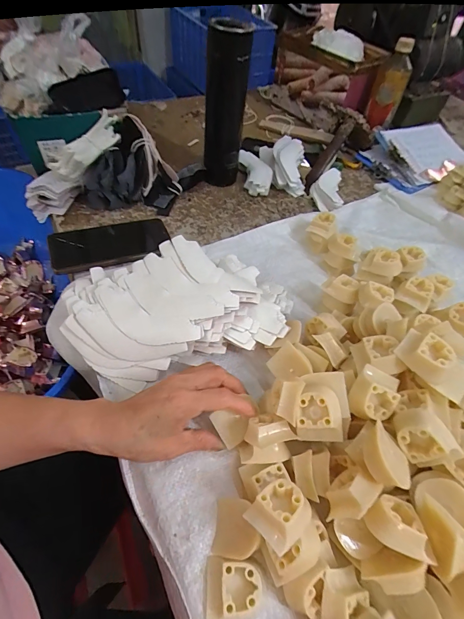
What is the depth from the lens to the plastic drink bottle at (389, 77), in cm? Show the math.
Edge pixels: (407, 37), (373, 129)
Real span across the view ≈ 21.5 cm
Span in the image = √((407 - 373)² + (129 - 37)²) = 98 px
Focal length ≈ 310 px
Distance from the camera = focal length × real span / span in the image = 310 × 21.5 / 98 = 68.0 cm
